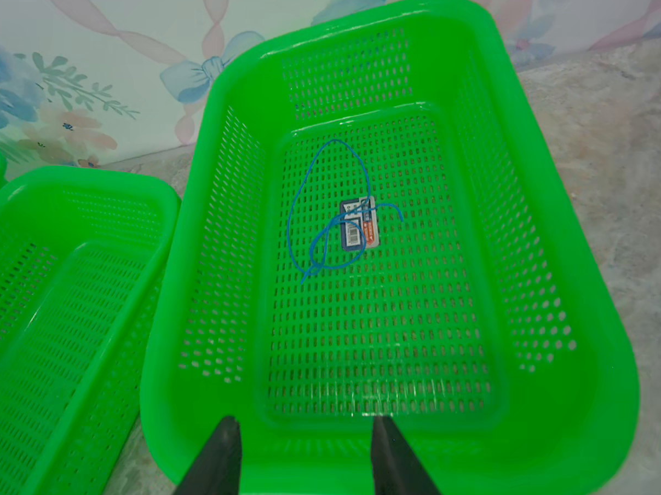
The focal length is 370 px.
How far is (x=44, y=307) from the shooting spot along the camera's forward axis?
41.6 centimetres

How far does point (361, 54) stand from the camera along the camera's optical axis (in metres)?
0.376

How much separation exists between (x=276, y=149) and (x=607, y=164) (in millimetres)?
324

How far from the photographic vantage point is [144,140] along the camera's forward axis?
0.515 metres

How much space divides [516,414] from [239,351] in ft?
0.669

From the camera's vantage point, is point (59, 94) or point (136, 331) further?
point (59, 94)

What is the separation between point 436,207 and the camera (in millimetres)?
351

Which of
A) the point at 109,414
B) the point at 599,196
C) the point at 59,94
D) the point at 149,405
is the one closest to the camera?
the point at 149,405

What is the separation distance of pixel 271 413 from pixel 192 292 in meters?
0.110

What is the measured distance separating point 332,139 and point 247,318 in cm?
21.1

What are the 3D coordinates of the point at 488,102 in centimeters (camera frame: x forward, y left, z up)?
(29.4, -12.5, 10.9)

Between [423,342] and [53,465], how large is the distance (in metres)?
0.260

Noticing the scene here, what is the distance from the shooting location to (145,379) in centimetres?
23.5

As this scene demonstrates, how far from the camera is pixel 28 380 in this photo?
374 mm

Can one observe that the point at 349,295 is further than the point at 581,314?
Yes

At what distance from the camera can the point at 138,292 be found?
0.273 m

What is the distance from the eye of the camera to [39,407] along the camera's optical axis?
0.356 meters

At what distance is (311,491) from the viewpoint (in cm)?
18.7

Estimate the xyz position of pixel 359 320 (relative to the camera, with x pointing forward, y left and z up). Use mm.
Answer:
(317, -23, -57)

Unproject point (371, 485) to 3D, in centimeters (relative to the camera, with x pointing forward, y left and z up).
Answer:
(18.4, -1.9, -10.6)

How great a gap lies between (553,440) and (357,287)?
17.7 centimetres

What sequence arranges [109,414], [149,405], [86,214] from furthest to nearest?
1. [86,214]
2. [109,414]
3. [149,405]

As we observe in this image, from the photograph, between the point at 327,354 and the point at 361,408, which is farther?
the point at 327,354
